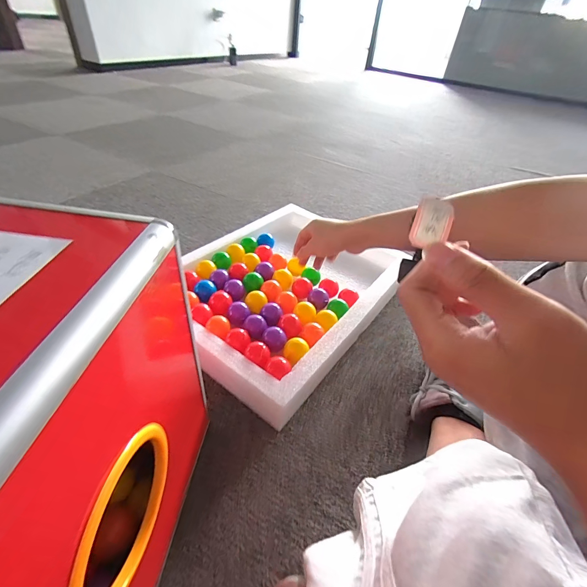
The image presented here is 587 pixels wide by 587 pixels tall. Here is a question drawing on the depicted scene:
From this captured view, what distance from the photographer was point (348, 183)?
3.579 feet

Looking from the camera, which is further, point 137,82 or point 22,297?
point 137,82

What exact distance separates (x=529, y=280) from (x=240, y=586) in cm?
47.3

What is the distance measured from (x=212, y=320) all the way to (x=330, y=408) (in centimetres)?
21.4

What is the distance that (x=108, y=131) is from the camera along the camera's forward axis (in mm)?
1204

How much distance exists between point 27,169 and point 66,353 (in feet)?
3.38

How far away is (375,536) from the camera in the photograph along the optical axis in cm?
26.3

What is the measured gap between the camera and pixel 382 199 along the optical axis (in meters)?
1.01

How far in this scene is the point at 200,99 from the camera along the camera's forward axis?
180.4 cm

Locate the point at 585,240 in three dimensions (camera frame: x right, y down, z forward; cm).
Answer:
(24.2, -4.4, 26.6)

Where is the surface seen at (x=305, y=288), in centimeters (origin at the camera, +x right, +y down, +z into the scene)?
(2.0, -0.9, 55.0)

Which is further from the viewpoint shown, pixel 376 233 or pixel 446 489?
pixel 376 233

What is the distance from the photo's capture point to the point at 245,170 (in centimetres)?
108.5

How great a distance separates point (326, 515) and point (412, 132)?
69.68 inches

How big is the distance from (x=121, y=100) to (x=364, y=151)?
3.938ft

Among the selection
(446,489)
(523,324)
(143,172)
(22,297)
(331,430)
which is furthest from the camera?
(143,172)

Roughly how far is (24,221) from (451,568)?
337mm

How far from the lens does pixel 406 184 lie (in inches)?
44.59

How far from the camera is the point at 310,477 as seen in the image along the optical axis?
1.275ft

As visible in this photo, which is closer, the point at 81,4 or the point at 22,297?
the point at 22,297

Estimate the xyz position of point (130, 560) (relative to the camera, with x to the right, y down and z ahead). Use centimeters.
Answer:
(-11.1, 18.2, 22.0)

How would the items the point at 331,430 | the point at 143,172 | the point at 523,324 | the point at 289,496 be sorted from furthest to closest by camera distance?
1. the point at 143,172
2. the point at 331,430
3. the point at 289,496
4. the point at 523,324

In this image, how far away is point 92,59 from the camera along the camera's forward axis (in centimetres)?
201.4
